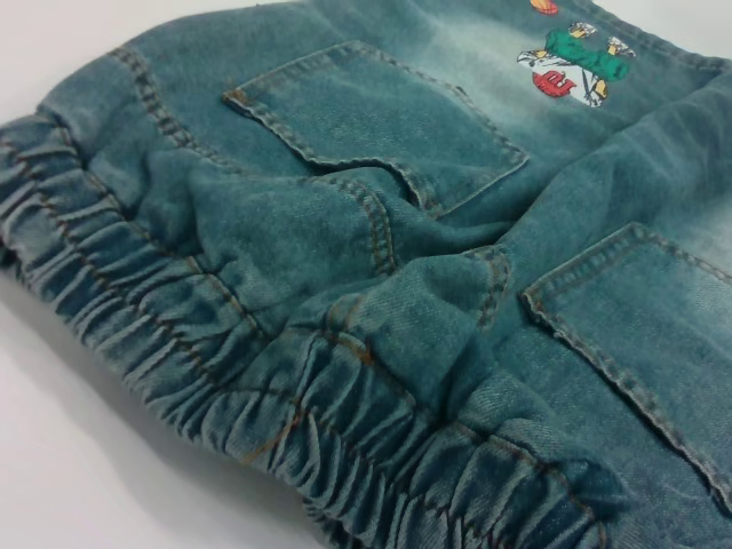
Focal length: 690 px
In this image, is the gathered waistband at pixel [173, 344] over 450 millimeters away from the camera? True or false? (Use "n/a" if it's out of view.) false
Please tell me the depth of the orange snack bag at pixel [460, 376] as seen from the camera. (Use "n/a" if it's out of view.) n/a
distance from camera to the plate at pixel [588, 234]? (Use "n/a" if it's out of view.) n/a
